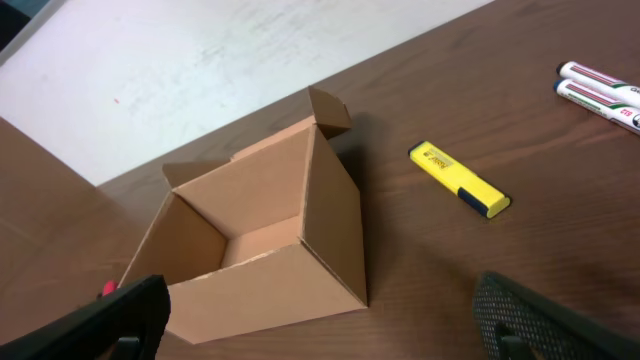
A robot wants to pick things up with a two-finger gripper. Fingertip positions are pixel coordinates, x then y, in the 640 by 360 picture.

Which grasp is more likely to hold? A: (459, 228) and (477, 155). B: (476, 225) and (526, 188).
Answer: A

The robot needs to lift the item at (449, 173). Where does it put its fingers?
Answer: [[431, 192], [470, 163]]

